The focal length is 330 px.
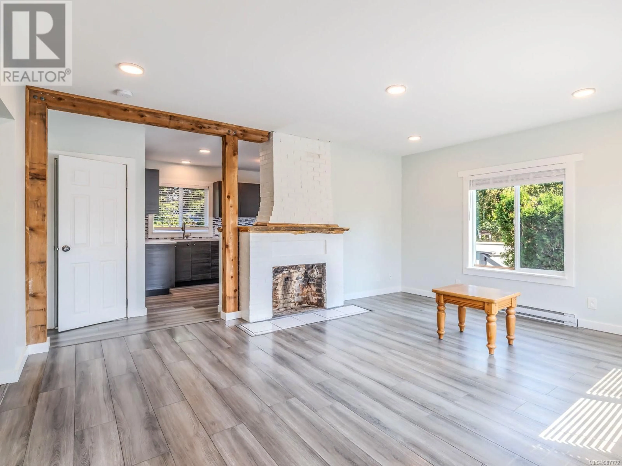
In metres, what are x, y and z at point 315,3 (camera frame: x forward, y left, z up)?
(1.97, -0.03, 1.36)

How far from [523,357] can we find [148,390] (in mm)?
3230

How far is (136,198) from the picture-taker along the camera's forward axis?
4.44 metres

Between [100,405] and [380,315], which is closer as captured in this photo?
[100,405]

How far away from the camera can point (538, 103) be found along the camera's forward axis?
3.54 meters

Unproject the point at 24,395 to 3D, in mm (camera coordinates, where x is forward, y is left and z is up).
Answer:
(2377, 2041, -1163)

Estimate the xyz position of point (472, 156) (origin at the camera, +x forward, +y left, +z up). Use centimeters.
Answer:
(520, -252, 119)

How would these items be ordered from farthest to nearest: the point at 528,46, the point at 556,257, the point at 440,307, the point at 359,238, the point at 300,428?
1. the point at 359,238
2. the point at 556,257
3. the point at 440,307
4. the point at 528,46
5. the point at 300,428

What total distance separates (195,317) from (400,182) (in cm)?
427

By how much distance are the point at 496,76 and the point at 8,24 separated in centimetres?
364

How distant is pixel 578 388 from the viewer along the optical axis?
2508 millimetres

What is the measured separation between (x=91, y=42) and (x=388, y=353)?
3530 mm

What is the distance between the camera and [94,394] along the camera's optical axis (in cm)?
242

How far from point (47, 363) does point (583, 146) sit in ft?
20.2

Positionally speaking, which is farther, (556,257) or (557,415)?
(556,257)

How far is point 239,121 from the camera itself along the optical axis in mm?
4188

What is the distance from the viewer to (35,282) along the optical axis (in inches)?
124

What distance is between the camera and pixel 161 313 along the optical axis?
185 inches

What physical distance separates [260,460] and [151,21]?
8.85 feet

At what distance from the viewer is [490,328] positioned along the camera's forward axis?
3.16 metres

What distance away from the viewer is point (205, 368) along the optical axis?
2.86m

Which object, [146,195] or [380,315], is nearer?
[380,315]

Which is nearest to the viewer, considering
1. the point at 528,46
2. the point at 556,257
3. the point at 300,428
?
the point at 300,428
